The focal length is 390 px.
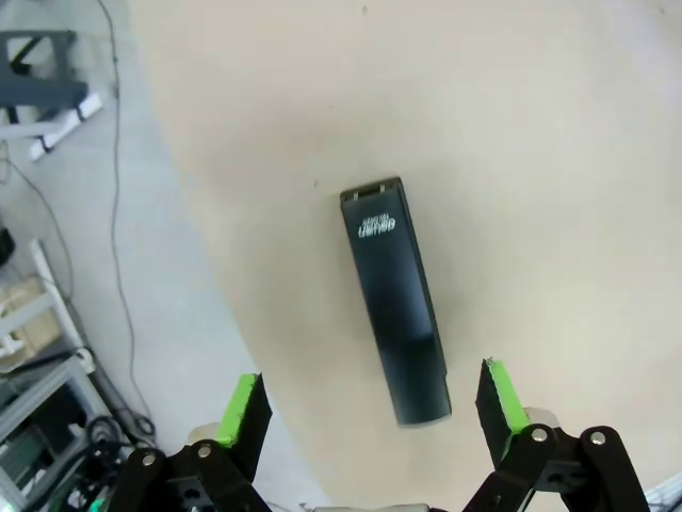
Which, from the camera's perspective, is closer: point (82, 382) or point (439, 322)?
point (439, 322)

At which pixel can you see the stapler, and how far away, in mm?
[393,304], 170 mm

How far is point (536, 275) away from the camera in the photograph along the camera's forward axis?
205 mm

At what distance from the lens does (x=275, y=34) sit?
18.0 cm

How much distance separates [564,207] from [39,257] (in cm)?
181.2

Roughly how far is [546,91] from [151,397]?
1734 mm

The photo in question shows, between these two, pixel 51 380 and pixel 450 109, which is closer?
pixel 450 109

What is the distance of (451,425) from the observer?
0.790 ft

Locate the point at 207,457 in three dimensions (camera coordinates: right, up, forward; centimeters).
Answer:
(-3.7, -5.4, 9.3)

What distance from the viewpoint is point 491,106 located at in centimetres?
18.1

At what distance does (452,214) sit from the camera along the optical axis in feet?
0.66

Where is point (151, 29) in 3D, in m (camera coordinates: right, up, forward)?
(-0.114, 0.140, 0.183)

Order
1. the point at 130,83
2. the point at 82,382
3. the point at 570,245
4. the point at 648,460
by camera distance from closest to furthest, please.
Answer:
the point at 570,245 → the point at 648,460 → the point at 130,83 → the point at 82,382

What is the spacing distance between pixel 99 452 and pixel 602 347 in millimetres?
1693

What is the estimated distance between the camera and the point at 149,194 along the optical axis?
1193 mm

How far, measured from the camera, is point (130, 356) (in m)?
1.42

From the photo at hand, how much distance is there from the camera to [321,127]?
0.19 metres

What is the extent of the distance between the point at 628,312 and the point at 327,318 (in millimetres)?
199
